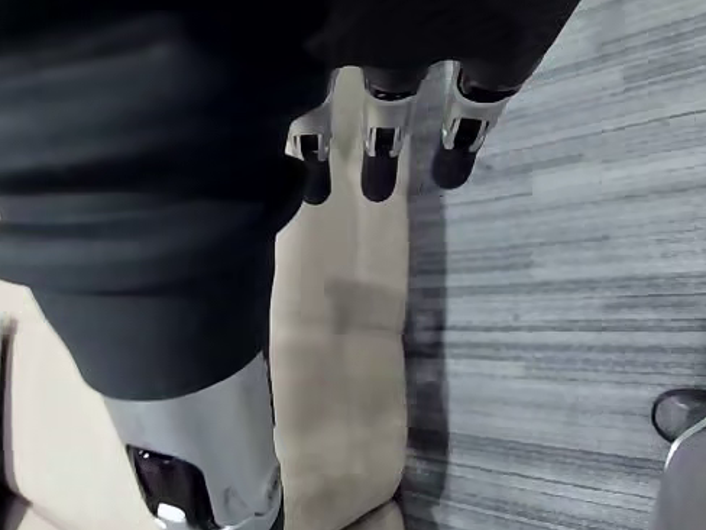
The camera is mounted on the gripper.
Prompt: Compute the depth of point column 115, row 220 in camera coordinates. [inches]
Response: 2.3 inches

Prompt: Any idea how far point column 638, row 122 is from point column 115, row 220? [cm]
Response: 68.1 centimeters

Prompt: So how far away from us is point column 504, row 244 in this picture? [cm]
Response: 63.5 centimeters

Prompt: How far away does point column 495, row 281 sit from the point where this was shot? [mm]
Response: 630 millimeters

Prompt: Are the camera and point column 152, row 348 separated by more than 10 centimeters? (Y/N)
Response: N

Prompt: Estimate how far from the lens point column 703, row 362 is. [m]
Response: 0.519 meters

